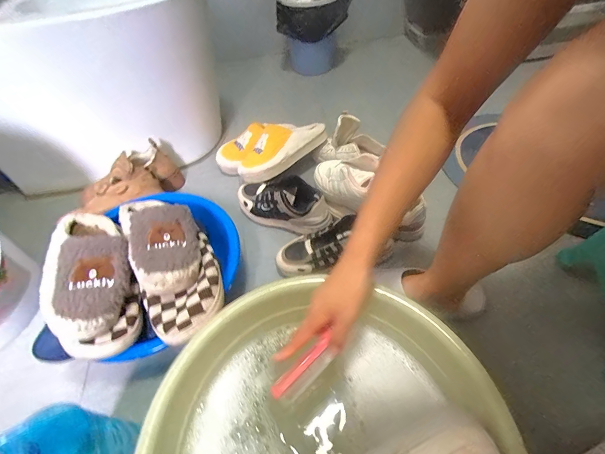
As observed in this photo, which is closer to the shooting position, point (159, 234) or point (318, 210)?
point (159, 234)

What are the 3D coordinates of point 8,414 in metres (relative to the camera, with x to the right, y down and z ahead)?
(-0.504, 0.321, 0.527)

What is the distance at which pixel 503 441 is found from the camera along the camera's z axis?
1.081 feet

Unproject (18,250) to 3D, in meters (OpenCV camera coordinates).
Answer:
(-0.581, 0.048, 0.628)

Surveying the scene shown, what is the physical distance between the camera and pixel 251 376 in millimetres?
454

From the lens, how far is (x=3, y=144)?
74.3 centimetres

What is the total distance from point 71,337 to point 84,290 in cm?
6.5

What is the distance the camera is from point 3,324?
0.575 meters

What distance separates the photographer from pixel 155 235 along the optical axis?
0.504 m

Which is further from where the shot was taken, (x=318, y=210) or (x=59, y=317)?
(x=318, y=210)

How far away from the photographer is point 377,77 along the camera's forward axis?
1.646 metres

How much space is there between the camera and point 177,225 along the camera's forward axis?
521mm

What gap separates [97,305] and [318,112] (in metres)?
1.329

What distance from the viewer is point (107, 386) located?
52.5 cm

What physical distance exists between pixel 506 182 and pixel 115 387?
0.647 m

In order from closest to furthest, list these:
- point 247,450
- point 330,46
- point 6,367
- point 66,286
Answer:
1. point 247,450
2. point 66,286
3. point 6,367
4. point 330,46

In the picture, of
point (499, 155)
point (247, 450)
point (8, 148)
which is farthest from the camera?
point (8, 148)

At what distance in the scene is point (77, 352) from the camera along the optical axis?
43.9 cm

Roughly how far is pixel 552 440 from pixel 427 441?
0.304 m

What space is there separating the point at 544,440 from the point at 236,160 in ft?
2.636

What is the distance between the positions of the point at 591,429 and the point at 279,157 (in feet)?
2.384

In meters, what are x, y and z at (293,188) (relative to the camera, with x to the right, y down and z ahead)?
(-0.019, -0.087, 0.690)
